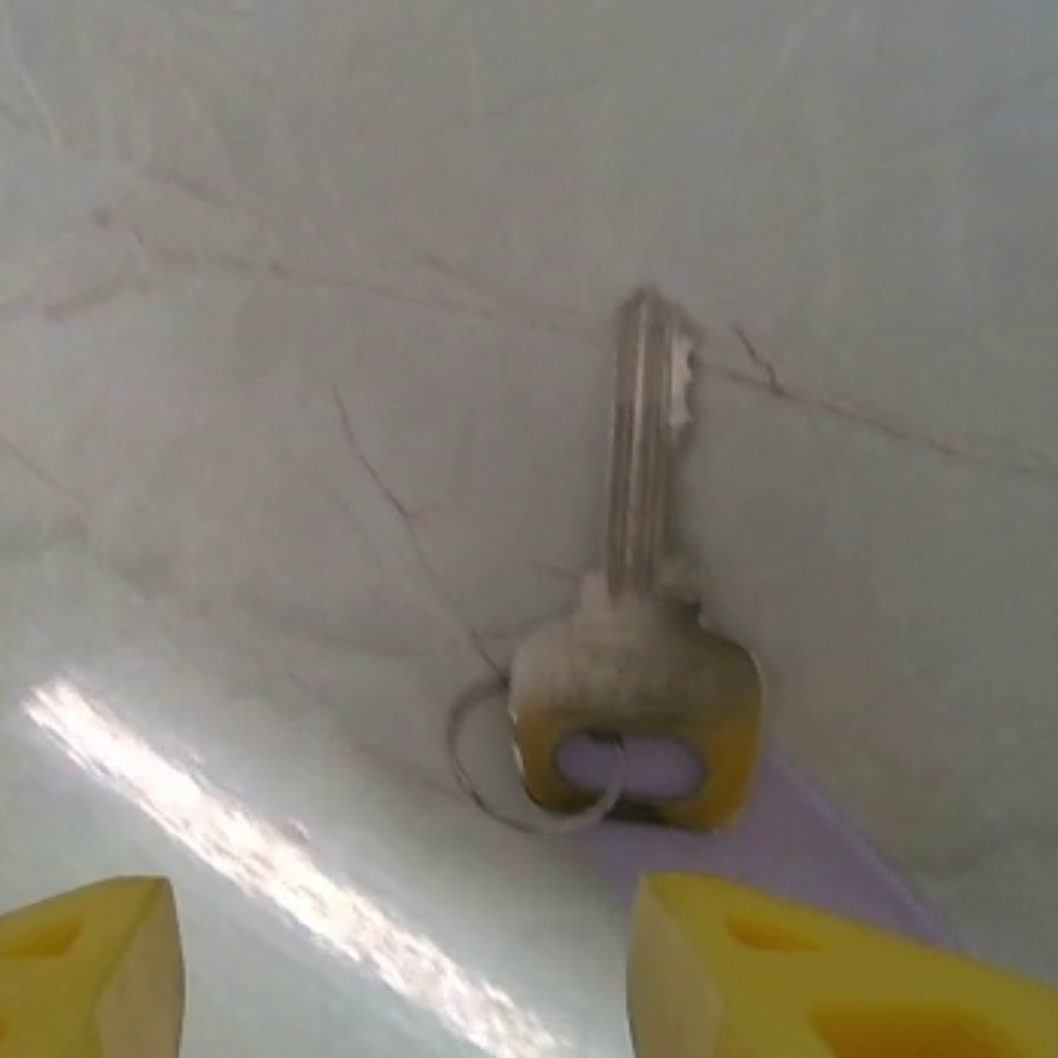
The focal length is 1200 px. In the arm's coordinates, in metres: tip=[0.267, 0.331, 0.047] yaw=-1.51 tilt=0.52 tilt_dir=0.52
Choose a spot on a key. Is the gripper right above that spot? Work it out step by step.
Key: pixel (627, 667)
Spot straight below the gripper: (482, 816)
Gap right in the picture ≈ 0.015 m
Gap up in the picture ≈ 0.016 m
Picture right, in the arm's axes = (cos(yaw), sin(yaw)) = (cos(-1.51), sin(-1.51)) = (0.061, -0.998)
Picture up, in the arm's axes = (-sin(yaw), cos(yaw)) = (0.998, 0.061)
Move = gap right × picture right + gap up × picture up = 0.015 × (0.061, -0.998) + 0.016 × (0.998, 0.061) = (0.017, -0.014) m
Target = tip + move = (0.267, 0.331) + (0.017, -0.014) = (0.284, 0.317) m
Length of the move = √(0.017² + (-0.014)²) = 0.022 m
Lined up (within 0.02 m)? 0.022 ≥ 0.02, so no
